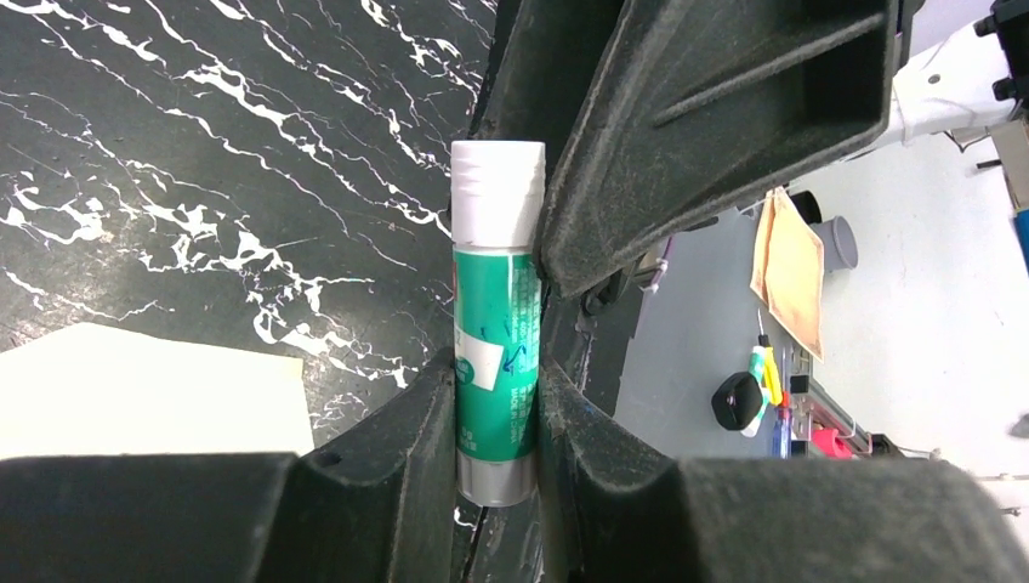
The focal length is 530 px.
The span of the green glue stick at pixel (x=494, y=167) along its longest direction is 7.9 centimeters.
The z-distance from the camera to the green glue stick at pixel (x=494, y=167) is 10.2 centimeters.
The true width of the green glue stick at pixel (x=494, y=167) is 1.8 centimeters.
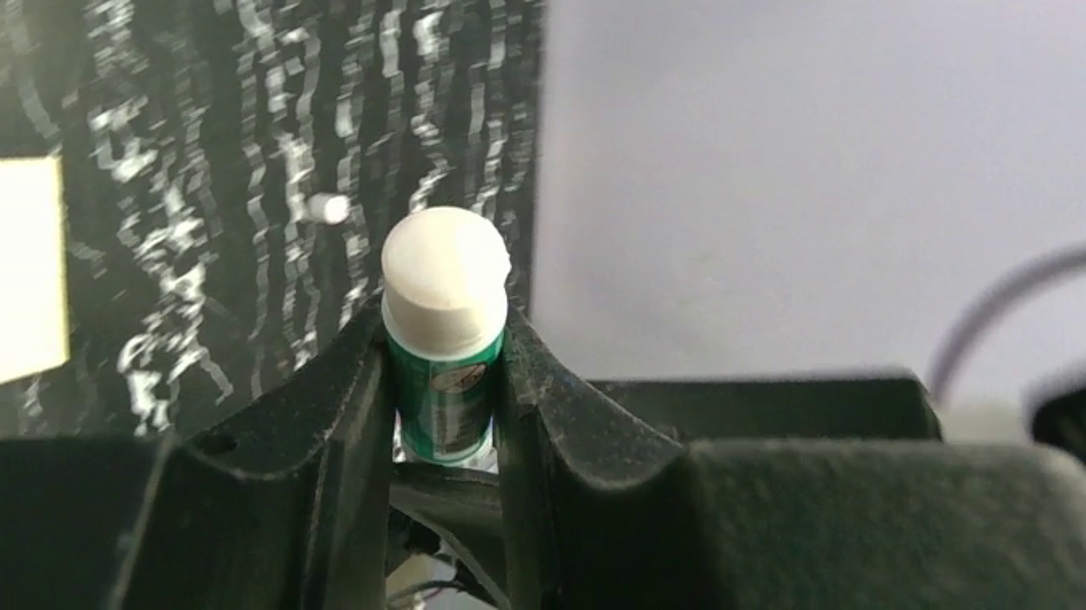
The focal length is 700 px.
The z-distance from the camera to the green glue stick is 9.4 centimeters.
